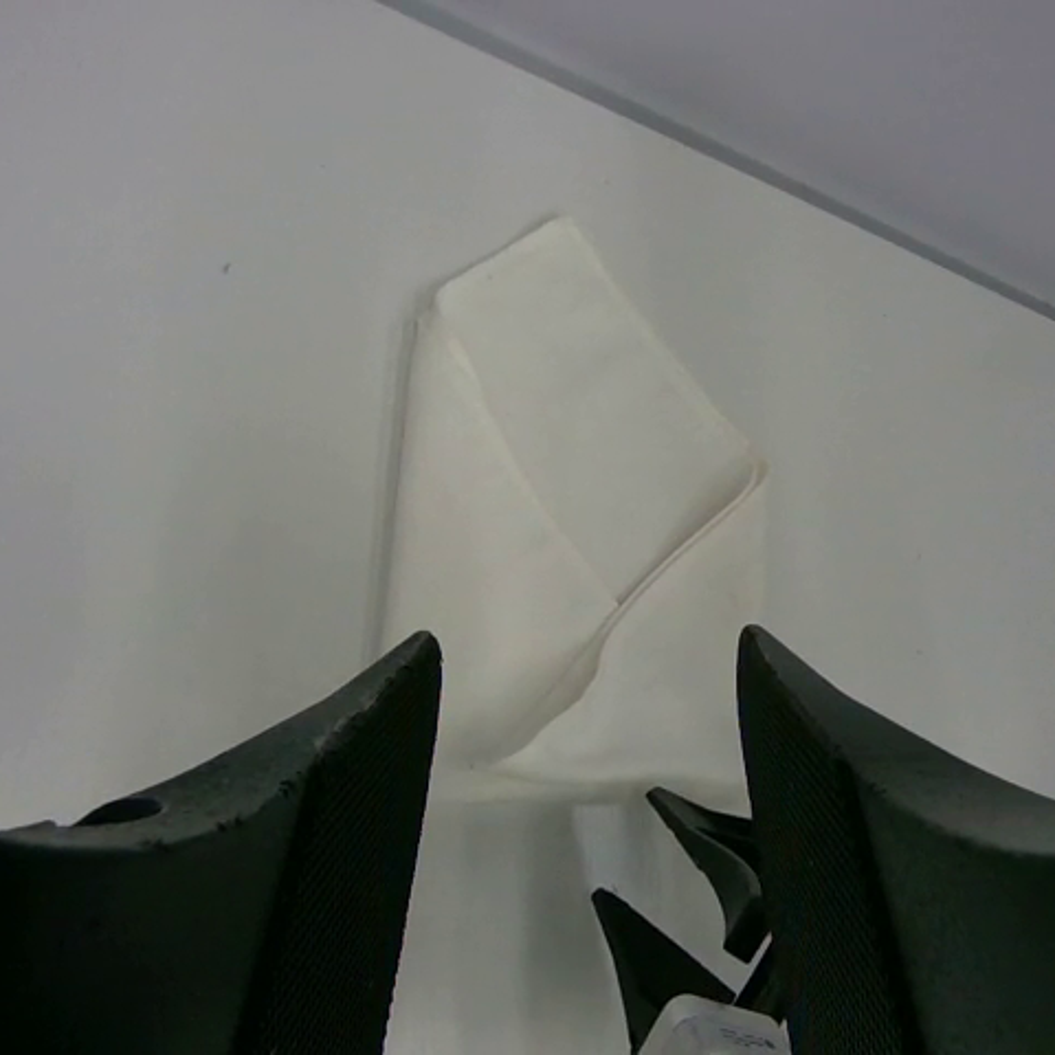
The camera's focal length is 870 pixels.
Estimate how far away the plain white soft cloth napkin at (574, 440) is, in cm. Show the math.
Real size ~ 33.1 cm
Edges: (574, 225), (574, 796)
Size in pixels = 796 - 225 = 571 px
Distance from the camera = focal length * real size / size in pixels = 870 * 33.1 / 571 = 50.4 cm
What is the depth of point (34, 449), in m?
0.341
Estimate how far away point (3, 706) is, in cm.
31.5
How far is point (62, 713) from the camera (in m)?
0.324
